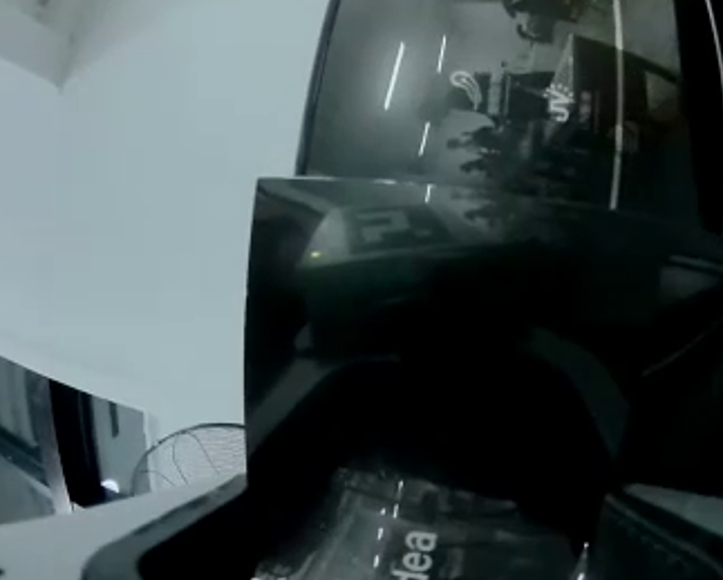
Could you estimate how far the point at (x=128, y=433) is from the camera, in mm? 1019 millimeters
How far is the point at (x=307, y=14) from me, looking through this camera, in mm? 939 millimeters
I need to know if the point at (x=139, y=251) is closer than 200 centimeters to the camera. yes
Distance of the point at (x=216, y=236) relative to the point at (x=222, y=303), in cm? 19.1 centimeters
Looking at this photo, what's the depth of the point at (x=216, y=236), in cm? 94.9 centimeters
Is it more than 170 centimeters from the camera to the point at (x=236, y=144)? no
